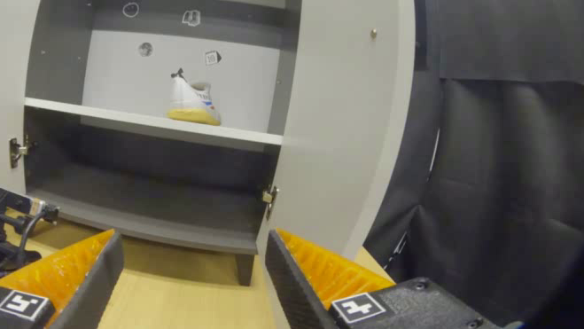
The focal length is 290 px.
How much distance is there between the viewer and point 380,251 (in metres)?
1.148

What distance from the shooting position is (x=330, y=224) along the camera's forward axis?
0.240m

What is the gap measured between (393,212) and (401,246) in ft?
0.658

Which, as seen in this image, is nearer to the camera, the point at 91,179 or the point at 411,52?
the point at 411,52

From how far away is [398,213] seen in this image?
3.613ft

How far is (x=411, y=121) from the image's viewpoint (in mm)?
1009

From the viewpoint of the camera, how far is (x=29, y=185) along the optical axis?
35.6cm

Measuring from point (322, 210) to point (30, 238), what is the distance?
21.63 inches

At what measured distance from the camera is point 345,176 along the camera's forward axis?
0.231 meters

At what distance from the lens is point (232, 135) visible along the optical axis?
39.7 cm

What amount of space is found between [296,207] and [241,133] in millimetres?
152

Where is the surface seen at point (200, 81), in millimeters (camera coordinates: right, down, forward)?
(-208, -222, 609)

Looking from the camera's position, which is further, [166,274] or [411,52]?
[166,274]

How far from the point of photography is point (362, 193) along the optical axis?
0.199 metres

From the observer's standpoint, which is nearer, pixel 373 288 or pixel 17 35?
pixel 373 288

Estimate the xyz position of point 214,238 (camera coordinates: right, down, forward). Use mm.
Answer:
(-118, 140, 442)

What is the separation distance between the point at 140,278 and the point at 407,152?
979 mm

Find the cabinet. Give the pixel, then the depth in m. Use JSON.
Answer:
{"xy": [165, 66], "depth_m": 0.575}
